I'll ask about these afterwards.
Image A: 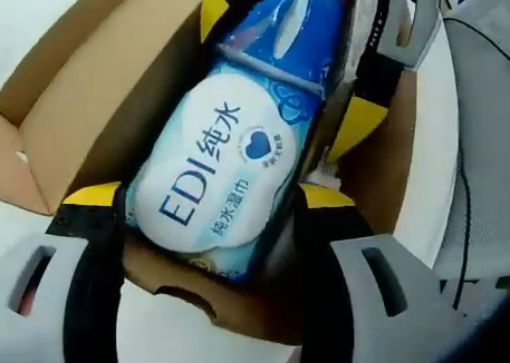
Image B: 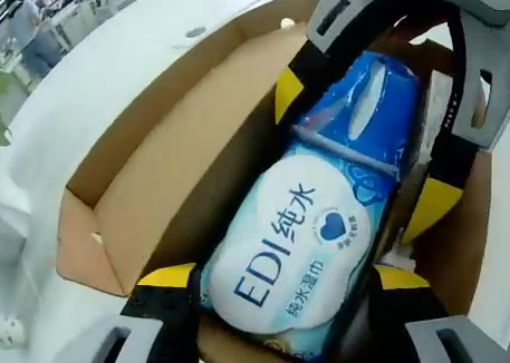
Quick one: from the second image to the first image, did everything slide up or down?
up
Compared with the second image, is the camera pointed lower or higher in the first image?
lower
